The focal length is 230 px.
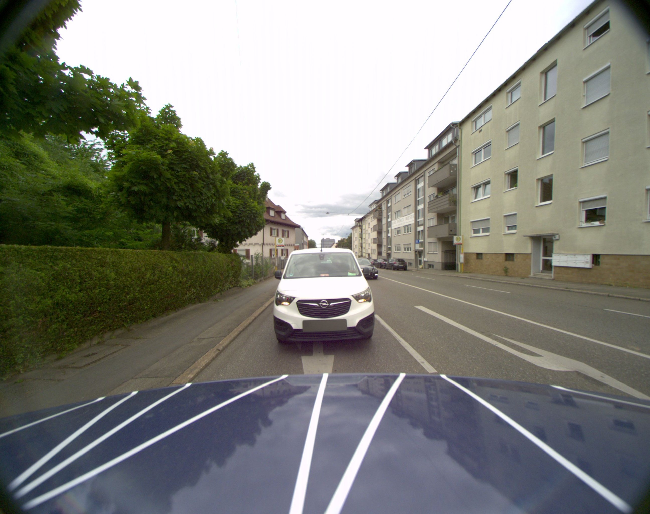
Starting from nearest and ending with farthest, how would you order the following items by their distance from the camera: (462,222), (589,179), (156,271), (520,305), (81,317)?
(81,317) → (156,271) → (520,305) → (589,179) → (462,222)

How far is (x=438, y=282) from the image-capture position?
13819mm

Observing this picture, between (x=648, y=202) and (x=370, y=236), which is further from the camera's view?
(x=370, y=236)

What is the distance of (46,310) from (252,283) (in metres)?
9.91

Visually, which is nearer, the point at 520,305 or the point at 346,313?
the point at 346,313

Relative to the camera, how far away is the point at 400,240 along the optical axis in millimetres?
36510

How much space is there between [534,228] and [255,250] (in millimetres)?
26441

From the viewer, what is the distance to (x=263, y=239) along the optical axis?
29.0 meters

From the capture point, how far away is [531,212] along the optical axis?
1394 cm

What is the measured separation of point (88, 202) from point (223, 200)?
6091 millimetres

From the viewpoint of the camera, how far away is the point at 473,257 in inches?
752

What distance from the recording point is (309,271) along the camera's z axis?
593 cm

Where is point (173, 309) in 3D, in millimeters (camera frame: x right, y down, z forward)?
(-3914, 1279, 5849)

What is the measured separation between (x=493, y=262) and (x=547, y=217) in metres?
4.85

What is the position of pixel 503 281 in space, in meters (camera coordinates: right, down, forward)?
(10.90, 1.35, 14.04)

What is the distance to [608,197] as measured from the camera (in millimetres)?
10214

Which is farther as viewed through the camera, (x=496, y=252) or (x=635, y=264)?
(x=496, y=252)

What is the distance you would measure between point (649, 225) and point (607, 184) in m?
2.39

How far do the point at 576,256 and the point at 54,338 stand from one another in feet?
60.2

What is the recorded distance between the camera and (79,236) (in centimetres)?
787

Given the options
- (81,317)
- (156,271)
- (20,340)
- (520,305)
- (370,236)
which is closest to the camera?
(20,340)

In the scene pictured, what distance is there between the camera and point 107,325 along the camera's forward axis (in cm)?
406

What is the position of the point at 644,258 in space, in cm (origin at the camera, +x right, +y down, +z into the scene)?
(1273, -5, 913)
